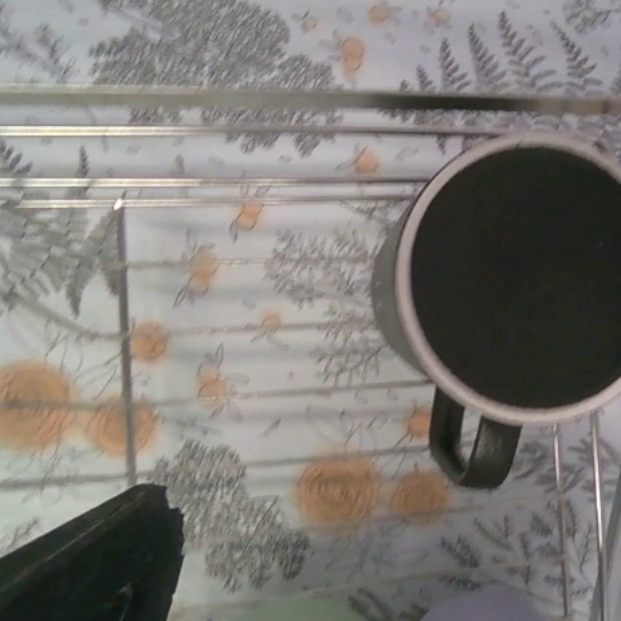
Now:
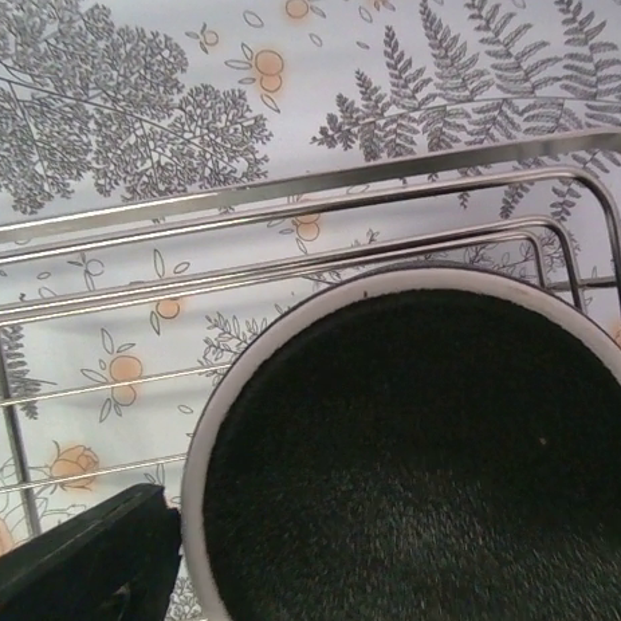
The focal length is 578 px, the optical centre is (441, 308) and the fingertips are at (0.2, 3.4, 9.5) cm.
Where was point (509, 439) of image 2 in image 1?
[580, 241]
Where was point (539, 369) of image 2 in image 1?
[600, 201]
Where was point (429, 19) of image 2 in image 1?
[474, 39]
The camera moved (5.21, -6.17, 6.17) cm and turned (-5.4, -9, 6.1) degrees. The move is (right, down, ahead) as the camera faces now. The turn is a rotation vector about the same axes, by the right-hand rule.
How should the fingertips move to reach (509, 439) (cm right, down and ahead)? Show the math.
Same point in image 1: (580, 241)
Lens distortion: small
With the camera's turn undone = (580, 241) rotated by (5.4, 9, -6.1) degrees = (672, 159)
Parallax in y = 159 - 439 = -280 px
Pixels from centre = 159 - 308 = -149 px
Depth = (focal length × move down - pixels from centre × move ahead) / parallax = (578 × (-6.17) - (-149) × 6.17) / (-280) = (-3566.26 - (-919.33)) / (-280) = -2646.93 / (-280) = 9.5 cm
Right of the camera = (x - centre x) × depth / focal length = (509 - 441) × 9.5 / 578 = 1.1 cm
Down from the camera = (y - centre y) × depth / focal length = (439 - 308) × 9.5 / 578 = 2.2 cm
From the fingertips = (right, down, depth) - fingertips = (1.1, 2.2, 9.5) - (0.2, 3.4, 9.5) = (0.9, -1.2, 0.0) cm
Would closing now pinch that exact spot? maybe
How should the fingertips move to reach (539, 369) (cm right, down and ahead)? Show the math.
Same point in image 1: (600, 201)
Lens distortion: small
With the camera's turn undone = (600, 201) rotated by (5.4, 9, -6.1) degrees = (692, 113)
Parallax in y = 113 - 369 = -256 px
Pixels from centre = 113 - 308 = -195 px
Depth = (focal length × move down - pixels from centre × move ahead) / parallax = (578 × (-6.17) - (-195) × 6.17) / (-256) = (-3566.26 - (-1203.15)) / (-256) = -2363.11 / (-256) = 9.2 cm
Right of the camera = (x - centre x) × depth / focal length = (539 - 441) × 9.2 / 578 = 1.6 cm
Down from the camera = (y - centre y) × depth / focal length = (369 - 308) × 9.2 / 578 = 1.0 cm
From the fingertips = (right, down, depth) - fingertips = (1.6, 1.0, 9.2) - (0.2, 3.4, 9.5) = (1.4, -2.4, -0.3) cm
Would closing now pinch that exact spot? no
